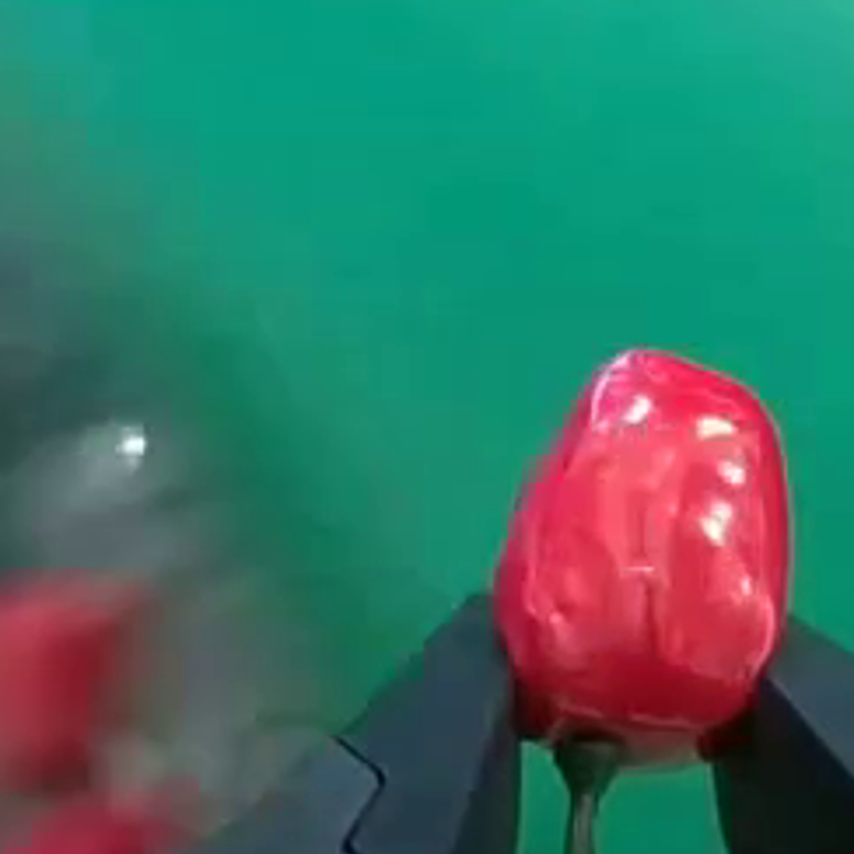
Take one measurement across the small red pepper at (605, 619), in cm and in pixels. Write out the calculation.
Actual size ≈ 2.3 cm
Edges: (497, 570), (758, 689)
Size in pixels = √((758 - 497)² + (689 - 570)²) = 287 px
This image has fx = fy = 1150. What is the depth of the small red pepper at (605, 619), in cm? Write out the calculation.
Distance from the camera = focal length × actual size / size in pixels = 1150 × 2.3 / 287 = 9.2 cm
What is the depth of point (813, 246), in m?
0.240
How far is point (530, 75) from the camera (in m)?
0.253
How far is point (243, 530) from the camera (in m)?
0.225
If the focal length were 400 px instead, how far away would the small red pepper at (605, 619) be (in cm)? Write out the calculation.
Distance from the camera = focal length × actual size / size in pixels = 400 × 2.3 / 287 = 3.2 cm
